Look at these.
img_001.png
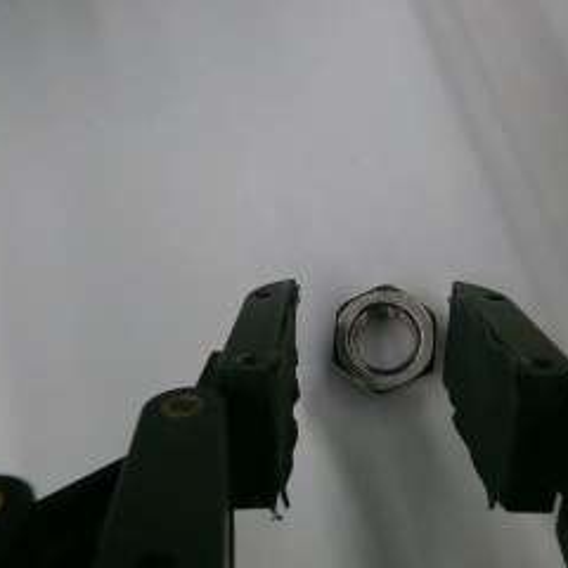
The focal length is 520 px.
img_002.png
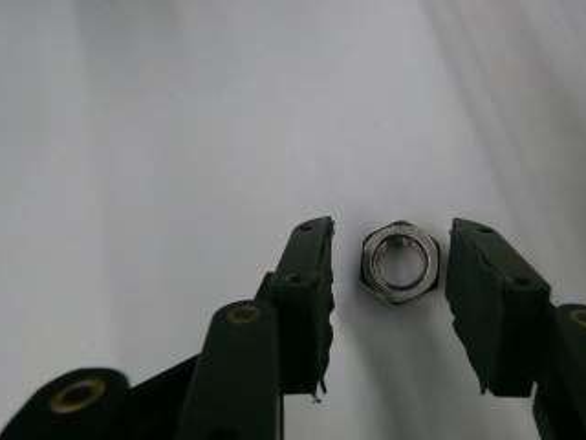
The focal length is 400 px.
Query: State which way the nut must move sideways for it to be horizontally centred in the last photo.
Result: left
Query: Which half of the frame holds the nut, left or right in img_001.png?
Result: right
